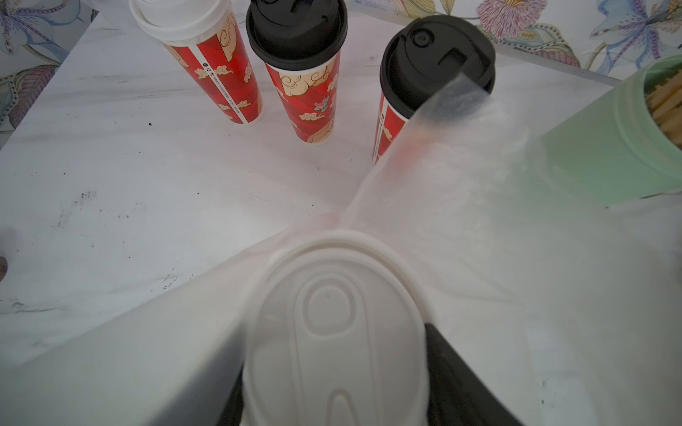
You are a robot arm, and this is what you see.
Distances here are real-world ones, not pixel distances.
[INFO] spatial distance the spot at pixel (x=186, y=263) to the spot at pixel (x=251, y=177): 14 centimeters
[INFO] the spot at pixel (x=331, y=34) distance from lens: 20 centimeters
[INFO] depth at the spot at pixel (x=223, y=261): 33 centimeters
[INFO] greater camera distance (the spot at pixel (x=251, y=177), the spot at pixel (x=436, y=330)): the spot at pixel (x=251, y=177)
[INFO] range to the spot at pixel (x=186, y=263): 33 centimeters
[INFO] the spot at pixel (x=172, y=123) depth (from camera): 38 centimeters
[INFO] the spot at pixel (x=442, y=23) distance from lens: 19 centimeters
